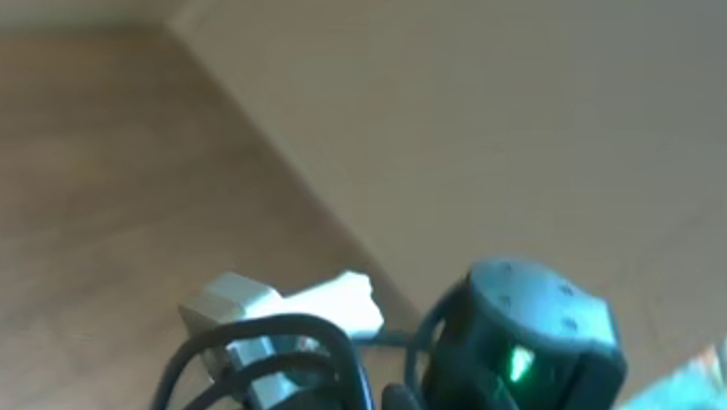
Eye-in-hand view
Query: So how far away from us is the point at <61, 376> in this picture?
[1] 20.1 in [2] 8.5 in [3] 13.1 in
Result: 1
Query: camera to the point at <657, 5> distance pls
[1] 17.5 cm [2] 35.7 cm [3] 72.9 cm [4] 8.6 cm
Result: 3
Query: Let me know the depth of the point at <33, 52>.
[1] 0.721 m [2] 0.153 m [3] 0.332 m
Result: 1
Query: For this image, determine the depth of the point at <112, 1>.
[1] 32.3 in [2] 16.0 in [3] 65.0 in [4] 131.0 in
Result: 1
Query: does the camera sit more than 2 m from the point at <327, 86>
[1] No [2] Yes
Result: 1
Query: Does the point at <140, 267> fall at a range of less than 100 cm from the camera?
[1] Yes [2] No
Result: 1
